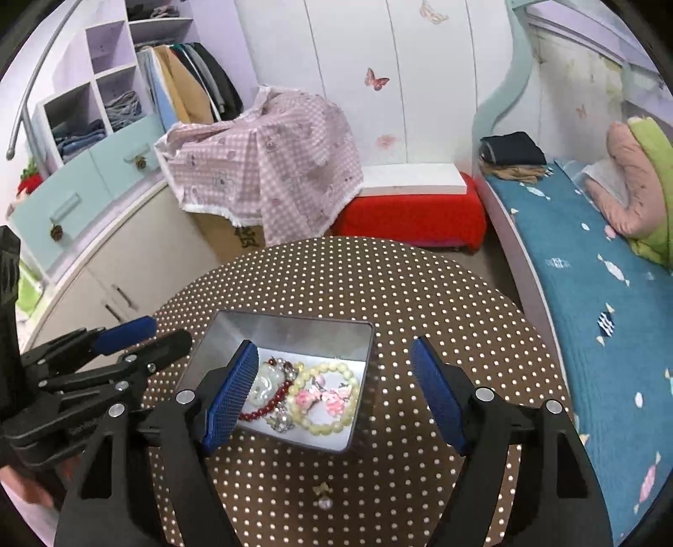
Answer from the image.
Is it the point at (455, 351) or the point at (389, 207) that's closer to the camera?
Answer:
point at (455, 351)
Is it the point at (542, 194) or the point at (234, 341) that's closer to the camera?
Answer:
point at (234, 341)
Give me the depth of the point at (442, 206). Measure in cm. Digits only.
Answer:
110.6
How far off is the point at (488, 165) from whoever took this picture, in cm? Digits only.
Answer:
100.3
